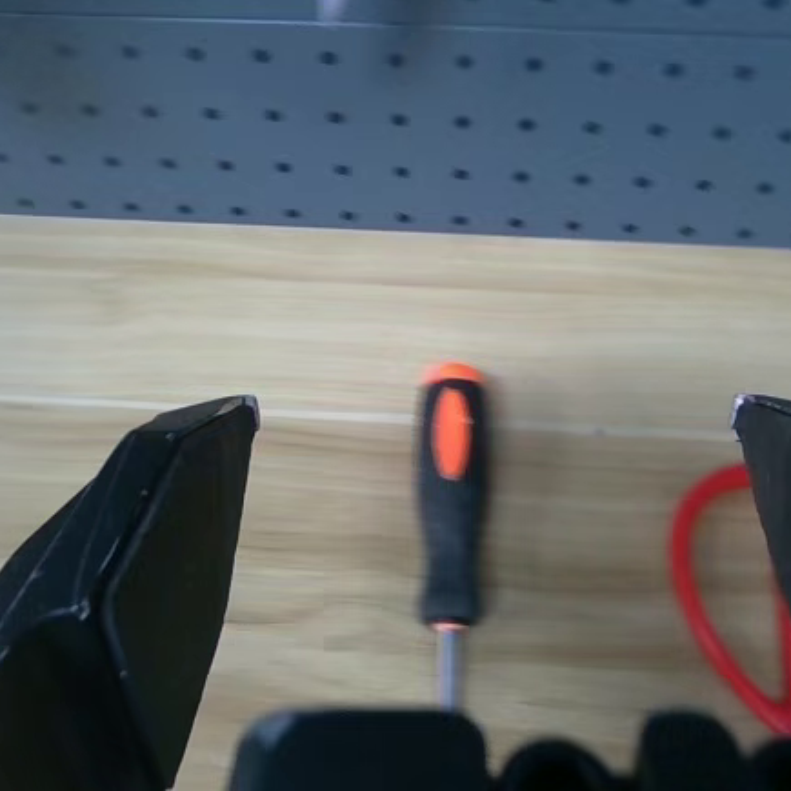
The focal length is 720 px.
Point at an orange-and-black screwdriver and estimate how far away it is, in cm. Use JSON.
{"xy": [453, 408], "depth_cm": 23.0}
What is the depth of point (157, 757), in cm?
7.0
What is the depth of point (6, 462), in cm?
25.1
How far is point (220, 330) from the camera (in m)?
0.284
